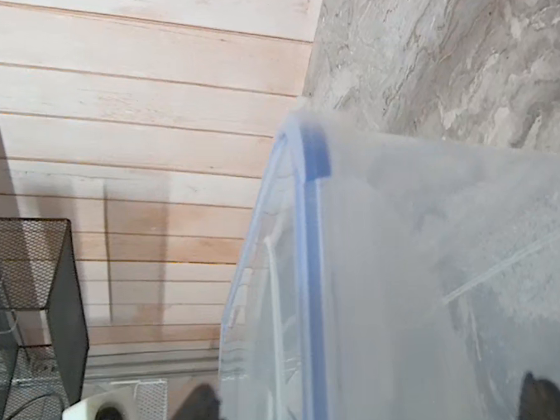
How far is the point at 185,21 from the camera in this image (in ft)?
1.915

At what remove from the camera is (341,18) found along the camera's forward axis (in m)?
0.442

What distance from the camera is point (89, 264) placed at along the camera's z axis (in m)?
0.929

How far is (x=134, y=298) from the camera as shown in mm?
1011

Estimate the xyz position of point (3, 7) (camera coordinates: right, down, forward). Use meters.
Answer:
(-0.269, -0.190, 0.578)

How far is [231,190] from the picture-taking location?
0.798 metres

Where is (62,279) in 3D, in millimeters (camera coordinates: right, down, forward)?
(-260, 72, 768)

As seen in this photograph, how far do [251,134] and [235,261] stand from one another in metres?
0.274

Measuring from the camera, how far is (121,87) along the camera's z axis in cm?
65.6

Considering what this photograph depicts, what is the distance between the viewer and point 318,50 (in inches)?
21.07

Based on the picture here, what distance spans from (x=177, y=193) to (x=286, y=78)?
24.5 cm

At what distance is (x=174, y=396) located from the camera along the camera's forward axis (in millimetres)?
1063

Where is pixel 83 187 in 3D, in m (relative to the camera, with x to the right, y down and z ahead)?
(-0.251, -0.035, 0.792)

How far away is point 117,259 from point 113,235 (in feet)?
0.187

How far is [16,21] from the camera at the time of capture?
0.590 meters

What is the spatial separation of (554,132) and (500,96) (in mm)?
37
